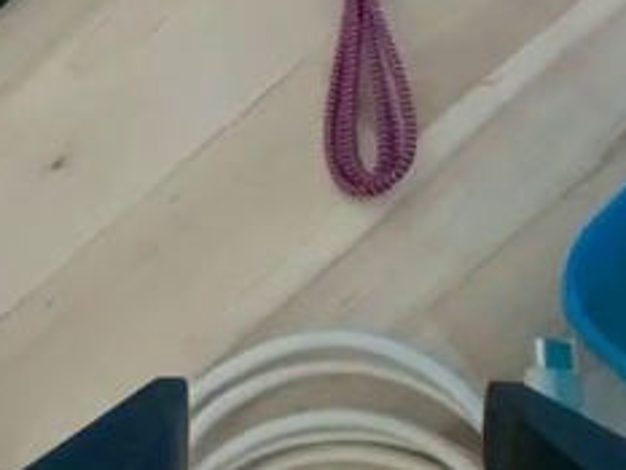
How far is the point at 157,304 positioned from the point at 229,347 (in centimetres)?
3.0

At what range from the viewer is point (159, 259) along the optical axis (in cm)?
30.3

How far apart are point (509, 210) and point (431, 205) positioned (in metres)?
0.025

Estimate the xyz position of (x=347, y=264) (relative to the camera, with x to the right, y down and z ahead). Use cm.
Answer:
(1.1, 1.0, 29.3)

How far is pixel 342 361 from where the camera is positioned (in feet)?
0.916

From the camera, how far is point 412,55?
30.3cm

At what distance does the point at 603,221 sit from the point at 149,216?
0.156 m

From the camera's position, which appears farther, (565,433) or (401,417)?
(401,417)

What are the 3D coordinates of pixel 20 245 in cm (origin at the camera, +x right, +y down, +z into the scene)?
(-10.8, 0.4, 31.3)

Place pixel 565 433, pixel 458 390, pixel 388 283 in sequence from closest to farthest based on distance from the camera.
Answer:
pixel 565 433, pixel 458 390, pixel 388 283

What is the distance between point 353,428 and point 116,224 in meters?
0.110

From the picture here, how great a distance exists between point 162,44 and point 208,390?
0.419 ft

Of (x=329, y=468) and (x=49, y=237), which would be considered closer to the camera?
(x=329, y=468)

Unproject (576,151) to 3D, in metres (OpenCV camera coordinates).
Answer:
(0.084, -0.027, 0.288)

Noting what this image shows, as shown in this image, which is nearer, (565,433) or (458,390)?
(565,433)

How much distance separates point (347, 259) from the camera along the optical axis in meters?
0.293

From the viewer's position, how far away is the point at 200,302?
0.978 feet

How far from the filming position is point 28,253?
312mm

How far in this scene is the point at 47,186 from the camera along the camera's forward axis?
31.6cm

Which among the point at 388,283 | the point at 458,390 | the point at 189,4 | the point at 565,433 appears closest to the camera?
the point at 565,433

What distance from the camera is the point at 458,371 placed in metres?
0.280

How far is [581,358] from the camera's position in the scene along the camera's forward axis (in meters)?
0.275
